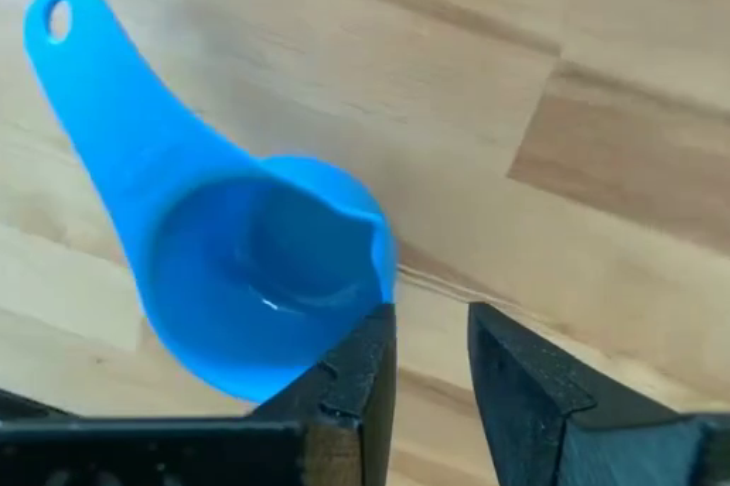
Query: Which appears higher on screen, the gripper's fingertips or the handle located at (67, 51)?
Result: The handle located at (67, 51) is higher in the camera image.
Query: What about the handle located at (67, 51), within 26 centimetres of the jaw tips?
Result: yes
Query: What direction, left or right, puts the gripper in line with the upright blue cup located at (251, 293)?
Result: That's left.
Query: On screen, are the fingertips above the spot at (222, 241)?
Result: No.
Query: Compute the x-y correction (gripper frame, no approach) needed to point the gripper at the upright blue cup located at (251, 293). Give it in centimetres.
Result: Go 6.4 centimetres left and 2.0 centimetres down.
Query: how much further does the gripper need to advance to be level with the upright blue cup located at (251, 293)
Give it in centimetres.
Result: Something like 5.6 centimetres.
